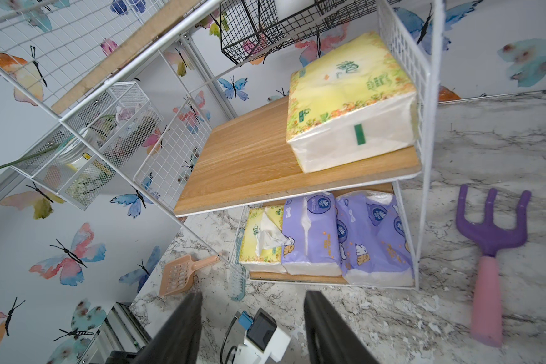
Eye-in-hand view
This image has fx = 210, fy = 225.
Prompt: In the wrist cam view, is the pale yellow tissue box at (352, 100) up or down from where the gripper points, and by how much?
Response: Should be 7.1 cm up.

Prompt: Checking: how far is the pale yellow tissue box at (352, 100) from my camera right now?
Response: About 16.1 cm.

Prompt: Left or right: where is the pale yellow tissue box at (352, 100) relative to the jaws?
Response: Right for the pale yellow tissue box at (352, 100).

